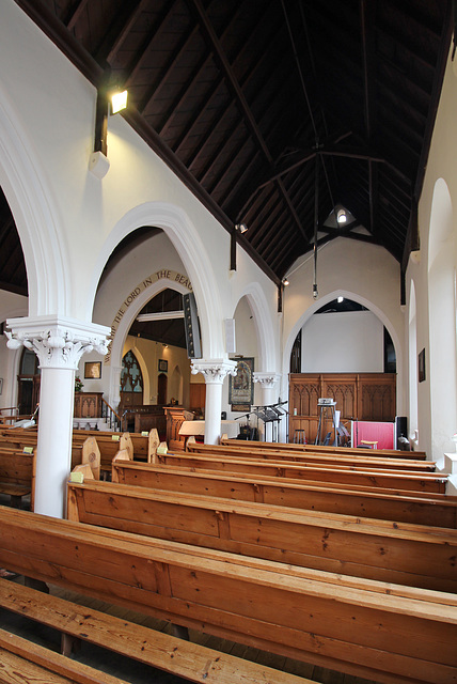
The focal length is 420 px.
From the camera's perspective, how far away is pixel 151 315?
1195cm

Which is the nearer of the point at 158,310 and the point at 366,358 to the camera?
the point at 366,358

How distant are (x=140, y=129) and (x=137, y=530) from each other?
4108mm

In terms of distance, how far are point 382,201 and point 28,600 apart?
806 centimetres

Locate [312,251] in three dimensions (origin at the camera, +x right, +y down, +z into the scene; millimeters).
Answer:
(2061, -2218, 10234)

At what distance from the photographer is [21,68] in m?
3.21

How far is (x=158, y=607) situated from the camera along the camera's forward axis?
1.78 metres

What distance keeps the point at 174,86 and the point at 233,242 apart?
2.86 meters

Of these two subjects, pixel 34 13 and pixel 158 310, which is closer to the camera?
pixel 34 13

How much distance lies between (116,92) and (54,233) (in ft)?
4.99

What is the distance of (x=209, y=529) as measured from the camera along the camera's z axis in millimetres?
2404

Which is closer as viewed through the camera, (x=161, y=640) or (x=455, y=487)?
(x=161, y=640)

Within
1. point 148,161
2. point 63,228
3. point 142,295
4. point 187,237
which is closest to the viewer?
point 63,228

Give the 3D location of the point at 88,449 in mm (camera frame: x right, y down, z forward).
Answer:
(-1237, 946, 3668)

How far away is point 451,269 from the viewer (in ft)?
15.1

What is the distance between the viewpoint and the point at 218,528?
2.38 m

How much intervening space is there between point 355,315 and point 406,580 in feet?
31.7

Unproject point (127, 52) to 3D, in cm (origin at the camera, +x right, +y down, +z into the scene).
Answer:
(-99, -285, 410)

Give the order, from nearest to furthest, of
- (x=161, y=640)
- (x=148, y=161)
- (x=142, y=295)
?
(x=161, y=640) → (x=148, y=161) → (x=142, y=295)

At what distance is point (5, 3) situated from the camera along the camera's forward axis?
3.07 metres

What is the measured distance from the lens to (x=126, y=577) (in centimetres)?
185

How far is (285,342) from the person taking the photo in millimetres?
10281

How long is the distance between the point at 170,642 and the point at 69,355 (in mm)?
2705
